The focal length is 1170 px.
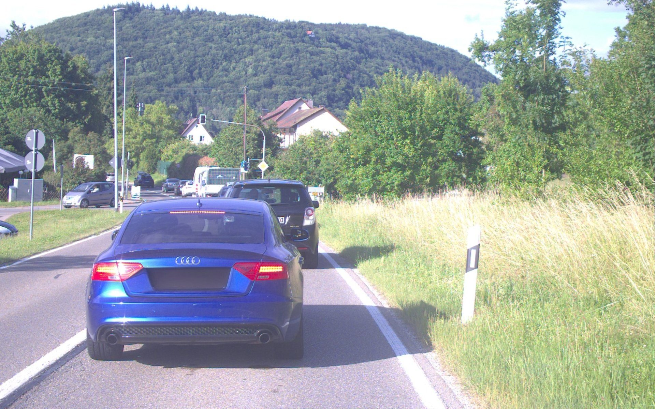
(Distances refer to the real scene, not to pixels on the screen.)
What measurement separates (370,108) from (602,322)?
43.4m

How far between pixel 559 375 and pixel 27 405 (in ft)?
12.2

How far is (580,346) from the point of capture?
8816 millimetres

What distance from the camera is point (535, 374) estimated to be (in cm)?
843

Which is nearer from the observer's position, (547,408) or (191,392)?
(547,408)

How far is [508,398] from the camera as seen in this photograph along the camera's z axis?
26.3 feet

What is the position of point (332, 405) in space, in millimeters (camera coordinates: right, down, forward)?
(51, 1418, 8118)

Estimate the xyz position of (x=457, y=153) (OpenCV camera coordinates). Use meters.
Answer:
(7.34, -2.59, 64.99)

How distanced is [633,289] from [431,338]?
2.36 metres

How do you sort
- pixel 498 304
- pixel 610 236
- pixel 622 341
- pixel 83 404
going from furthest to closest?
1. pixel 610 236
2. pixel 498 304
3. pixel 622 341
4. pixel 83 404

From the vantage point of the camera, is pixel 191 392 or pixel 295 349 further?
pixel 295 349

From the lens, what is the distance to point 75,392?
858cm

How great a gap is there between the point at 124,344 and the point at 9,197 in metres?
70.6

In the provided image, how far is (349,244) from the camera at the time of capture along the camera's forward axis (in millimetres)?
26971

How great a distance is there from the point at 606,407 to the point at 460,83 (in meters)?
60.1

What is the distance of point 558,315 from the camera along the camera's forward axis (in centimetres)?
1033

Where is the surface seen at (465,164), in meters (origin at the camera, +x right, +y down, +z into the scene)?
(7.80, -1.98, 65.15)

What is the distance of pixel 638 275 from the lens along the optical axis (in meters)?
11.8

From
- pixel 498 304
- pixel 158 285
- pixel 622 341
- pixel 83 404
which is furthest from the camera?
pixel 498 304

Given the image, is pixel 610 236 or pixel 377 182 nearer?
pixel 610 236

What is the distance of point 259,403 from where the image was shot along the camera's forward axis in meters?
8.10

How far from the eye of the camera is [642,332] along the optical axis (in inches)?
347

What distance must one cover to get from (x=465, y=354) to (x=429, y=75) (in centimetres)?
4541
